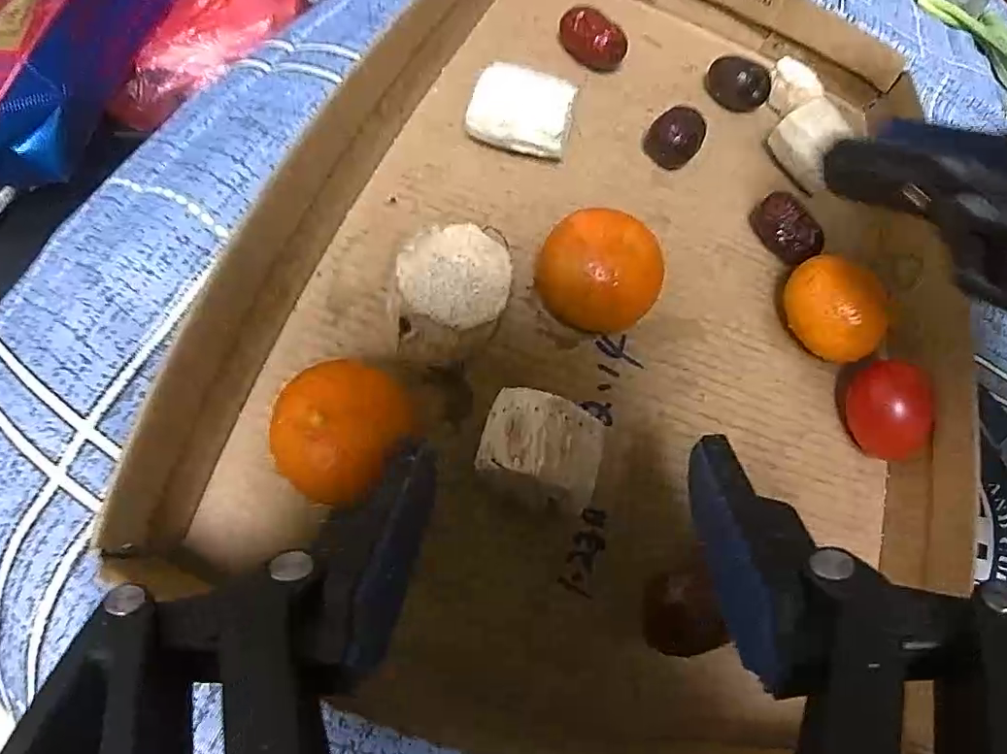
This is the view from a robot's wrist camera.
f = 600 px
Question: Which direction, left or right from the camera's perspective, does the red tomato at (887,394) travel if someone pushes it directly away from the beige chunk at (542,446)?
1. left
2. right
Answer: 2

Question: Which way should the wrist shift in the image, right or left, to go from hovering above the beige chunk to hovering above the red tomato at (887,394)?
1. left
2. right
Answer: 2

